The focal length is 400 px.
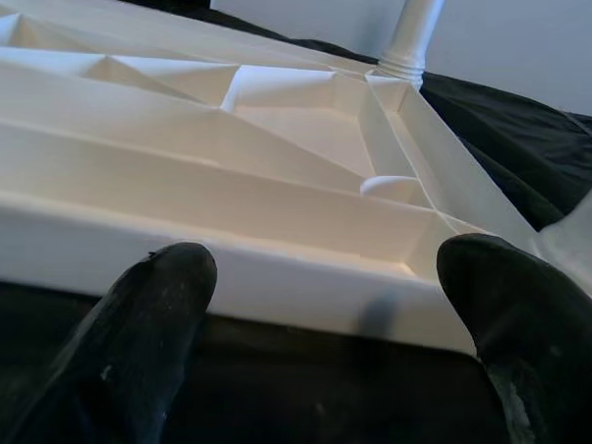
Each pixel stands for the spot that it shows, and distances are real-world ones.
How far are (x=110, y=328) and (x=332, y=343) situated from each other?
9.2cm

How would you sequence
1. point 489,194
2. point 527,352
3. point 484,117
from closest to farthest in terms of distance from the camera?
point 527,352 → point 489,194 → point 484,117

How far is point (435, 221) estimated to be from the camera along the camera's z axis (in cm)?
14.7

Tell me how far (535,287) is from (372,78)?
281mm

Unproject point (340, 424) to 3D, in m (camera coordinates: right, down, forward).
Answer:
(0.014, 0.062, 0.121)

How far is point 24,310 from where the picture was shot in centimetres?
11.7

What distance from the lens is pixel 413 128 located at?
29.4 centimetres

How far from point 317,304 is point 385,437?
45mm

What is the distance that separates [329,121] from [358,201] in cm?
17.6

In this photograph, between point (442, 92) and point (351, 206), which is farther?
point (442, 92)

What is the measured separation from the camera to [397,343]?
144mm

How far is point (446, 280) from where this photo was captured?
0.323 feet

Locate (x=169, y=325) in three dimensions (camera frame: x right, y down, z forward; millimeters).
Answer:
(-24, 19, 74)

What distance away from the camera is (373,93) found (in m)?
0.300

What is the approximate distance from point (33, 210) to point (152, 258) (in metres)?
0.048

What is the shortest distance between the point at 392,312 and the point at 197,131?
0.105 metres

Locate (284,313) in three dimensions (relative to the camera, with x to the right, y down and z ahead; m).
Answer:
(-0.004, 0.031, 0.135)

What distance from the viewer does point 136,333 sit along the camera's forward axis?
0.064m

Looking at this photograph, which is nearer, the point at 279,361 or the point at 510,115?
the point at 279,361

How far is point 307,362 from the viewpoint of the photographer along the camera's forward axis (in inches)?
5.24

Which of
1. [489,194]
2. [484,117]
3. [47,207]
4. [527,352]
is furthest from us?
[484,117]

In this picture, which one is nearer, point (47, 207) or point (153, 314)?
point (153, 314)

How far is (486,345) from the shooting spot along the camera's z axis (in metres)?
0.083
